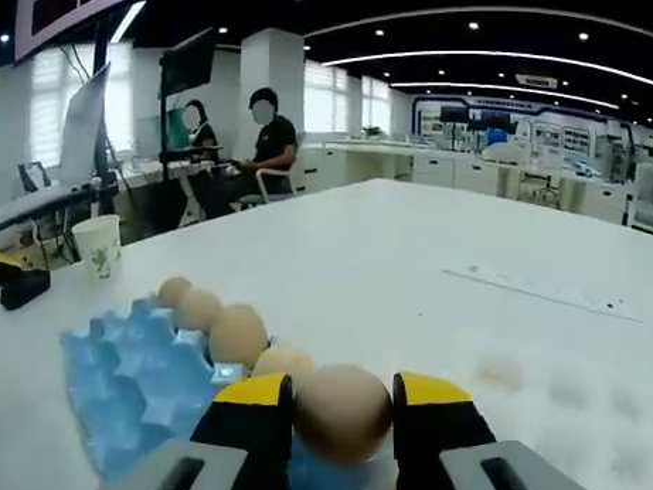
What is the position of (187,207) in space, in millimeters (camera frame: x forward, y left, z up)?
(2210, 1117, 294)

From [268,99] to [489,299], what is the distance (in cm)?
218.3

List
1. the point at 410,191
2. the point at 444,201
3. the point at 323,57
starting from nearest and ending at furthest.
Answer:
1. the point at 444,201
2. the point at 410,191
3. the point at 323,57

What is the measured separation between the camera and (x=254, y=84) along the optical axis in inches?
153.29

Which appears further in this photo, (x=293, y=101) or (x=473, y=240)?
(x=293, y=101)

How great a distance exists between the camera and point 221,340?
0.18 metres

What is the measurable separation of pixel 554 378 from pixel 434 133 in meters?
6.31

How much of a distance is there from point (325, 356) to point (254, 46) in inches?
189.07

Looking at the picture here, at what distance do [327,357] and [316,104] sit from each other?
611.2 cm

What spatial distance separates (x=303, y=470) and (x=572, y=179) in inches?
109.84

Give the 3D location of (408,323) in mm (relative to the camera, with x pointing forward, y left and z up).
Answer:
(264, -75, -73)

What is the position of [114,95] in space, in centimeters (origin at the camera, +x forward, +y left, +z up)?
(325.2, 325.8, 221.0)

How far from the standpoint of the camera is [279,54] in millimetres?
3741

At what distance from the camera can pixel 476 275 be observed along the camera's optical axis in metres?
0.35

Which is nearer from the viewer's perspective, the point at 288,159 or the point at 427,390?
the point at 427,390

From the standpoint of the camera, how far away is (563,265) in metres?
0.35

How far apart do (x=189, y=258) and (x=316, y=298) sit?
0.22 meters

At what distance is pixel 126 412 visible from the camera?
13.2 cm

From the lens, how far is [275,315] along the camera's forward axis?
0.28 metres

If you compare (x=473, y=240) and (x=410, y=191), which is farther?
(x=410, y=191)

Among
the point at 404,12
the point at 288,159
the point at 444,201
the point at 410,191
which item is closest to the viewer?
the point at 444,201

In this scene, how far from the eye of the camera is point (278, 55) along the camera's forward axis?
147.10 inches

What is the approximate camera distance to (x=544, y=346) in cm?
20.7
